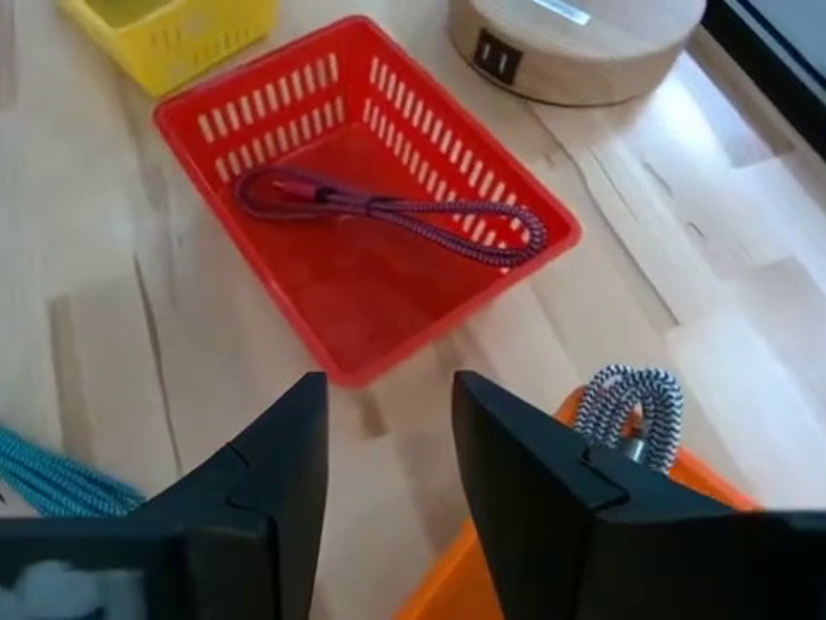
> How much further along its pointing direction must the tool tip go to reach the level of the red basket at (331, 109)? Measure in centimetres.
20.9
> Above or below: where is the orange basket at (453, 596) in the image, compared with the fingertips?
below
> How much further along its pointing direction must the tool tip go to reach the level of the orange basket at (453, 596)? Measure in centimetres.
5.7
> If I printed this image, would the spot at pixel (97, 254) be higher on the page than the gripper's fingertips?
yes
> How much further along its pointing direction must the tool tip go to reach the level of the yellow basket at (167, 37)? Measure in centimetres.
21.7
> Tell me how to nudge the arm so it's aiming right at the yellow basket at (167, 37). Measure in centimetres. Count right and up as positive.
[-10.4, +8.5]
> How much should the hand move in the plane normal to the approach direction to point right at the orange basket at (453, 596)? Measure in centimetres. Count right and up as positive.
[+2.7, -11.5]
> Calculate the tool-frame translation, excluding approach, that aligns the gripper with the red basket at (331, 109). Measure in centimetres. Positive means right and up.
[-2.1, +5.0]
